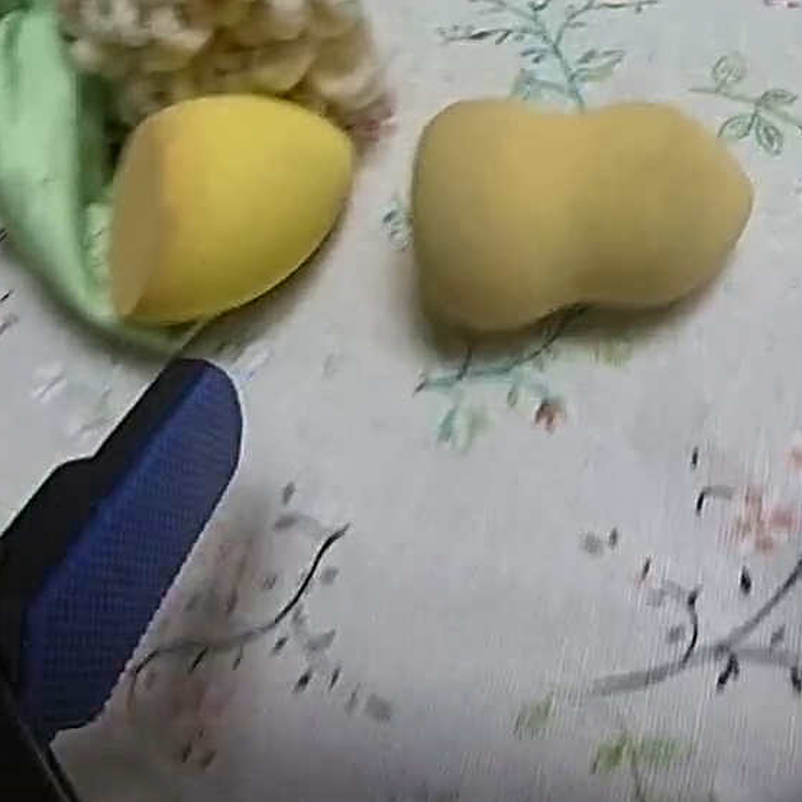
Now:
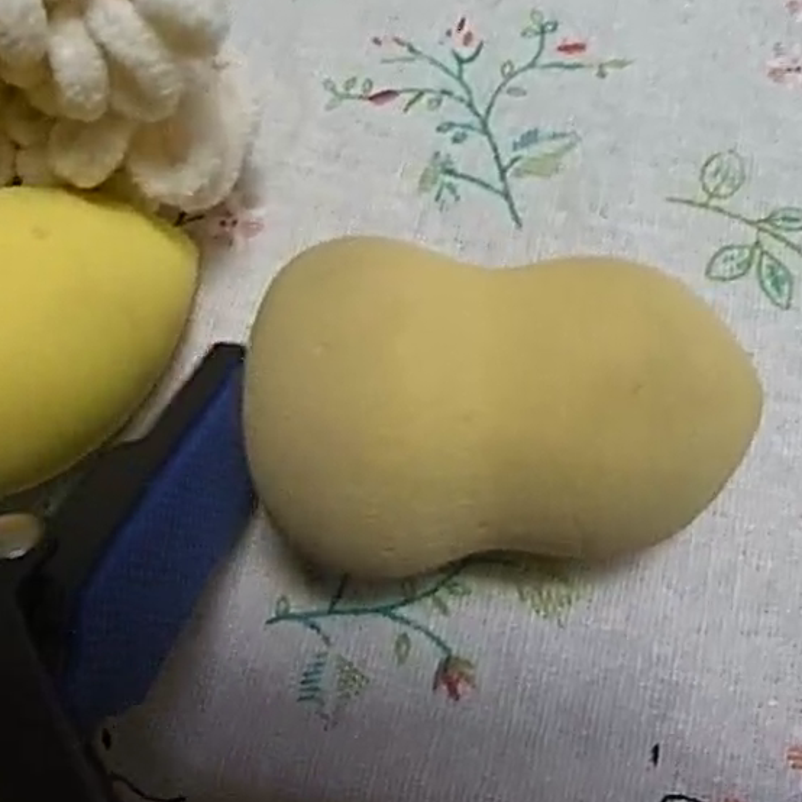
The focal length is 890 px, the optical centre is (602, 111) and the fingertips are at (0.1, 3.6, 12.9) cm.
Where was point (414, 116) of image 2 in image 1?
[505, 47]
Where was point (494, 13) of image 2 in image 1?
out of view
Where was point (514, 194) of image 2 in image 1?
[580, 93]
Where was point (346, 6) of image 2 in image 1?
out of view
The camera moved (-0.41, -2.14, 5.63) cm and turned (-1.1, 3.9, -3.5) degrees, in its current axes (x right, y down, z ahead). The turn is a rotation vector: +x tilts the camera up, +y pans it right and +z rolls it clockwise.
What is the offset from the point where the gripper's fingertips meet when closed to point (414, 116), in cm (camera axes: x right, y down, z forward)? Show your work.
In image 1: (505, 47)
Lens distortion: small
With the camera's turn undone = (505, 47) rotated by (1.1, -3.9, 3.5) degrees = (448, 21)
Disparity in y = 21 − 116 = -95 px
Pixels from centre = 21 − 111 = -90 px
Depth = (focal length × move down − pixels from centre × move ahead) ÷ disparity = (890 × (-2.14) − (-90) × 5.63) ÷ (-95) = (-1904.6 − (-506.7)) ÷ (-95) = -1397.9 ÷ (-95) = 14.7 cm
Right of the camera = (x − centre x) × depth ÷ focal length = (414 − 602) × 14.7 ÷ 890 = -3.1 cm
Down from the camera = (y − centre y) × depth ÷ focal length = (116 − 111) × 14.7 ÷ 890 = 0.1 cm
From the fingertips = (right, down, depth) − fingertips = (-3.1, 0.1, 14.7) − (0.1, 3.6, 12.9) = (-3.2, -3.5, 1.8) cm
Between the fingers? no
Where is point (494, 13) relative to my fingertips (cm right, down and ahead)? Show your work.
In image 1: out of view, so can't triangulate
Estimated depth ≈ 16.3 cm
Right of the camera = (x − centre x) × depth ÷ focal length = (494 − 602) × 16.3 ÷ 890 = -2.0 cm
Down from the camera = (y − centre y) × depth ÷ focal length = (13 − 111) × 16.3 ÷ 890 = -1.8 cm
From the fingertips = (right, down, depth) − fingertips = (-2.0, -1.8, 16.3) − (0.1, 3.6, 12.9) = (-2.1, -5.4, 3.4) cm
Between the fingers? no
